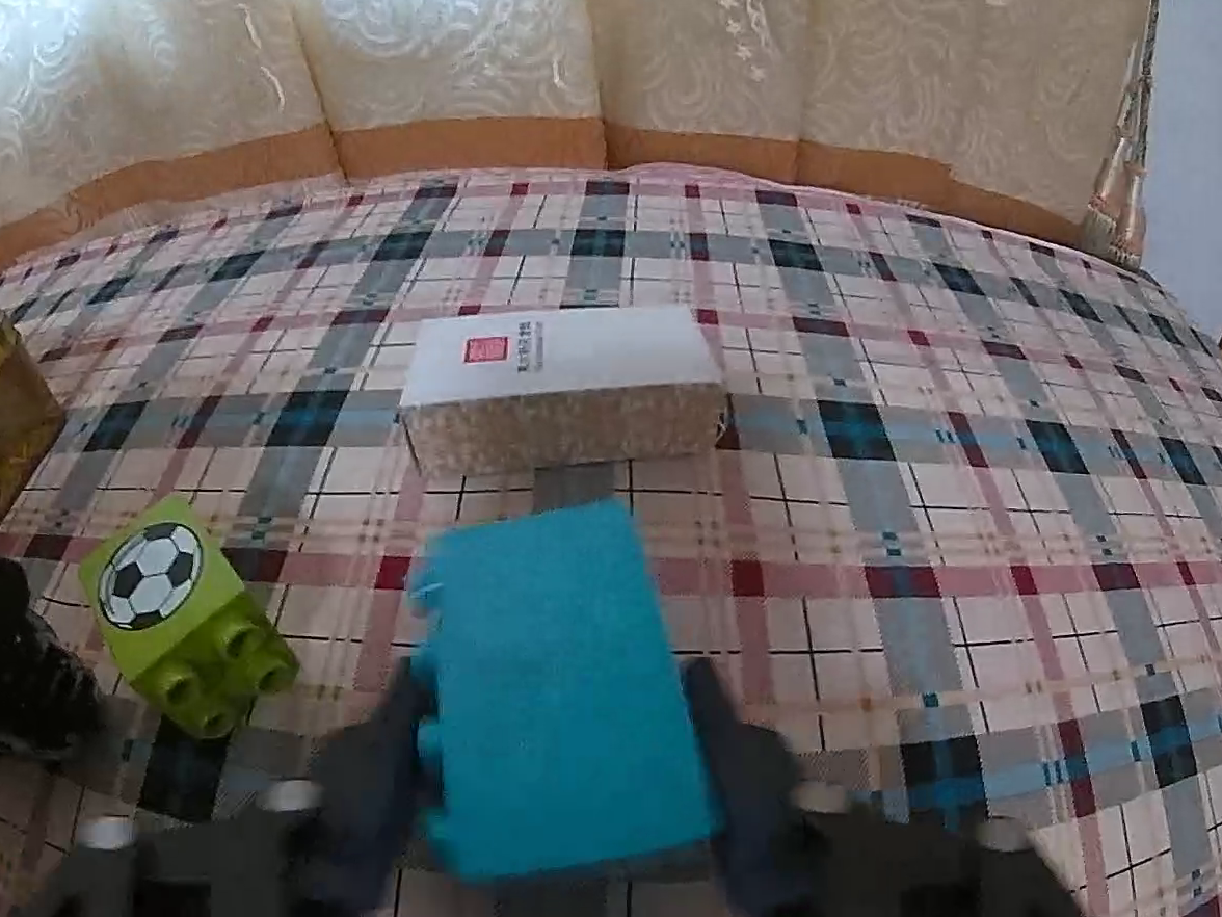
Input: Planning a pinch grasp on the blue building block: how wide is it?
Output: 0.038 metres
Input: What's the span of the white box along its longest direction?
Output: 0.077 metres
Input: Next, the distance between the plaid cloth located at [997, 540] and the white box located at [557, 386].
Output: 0.130 metres
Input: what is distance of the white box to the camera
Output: 0.150 metres
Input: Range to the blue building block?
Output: 0.089 metres
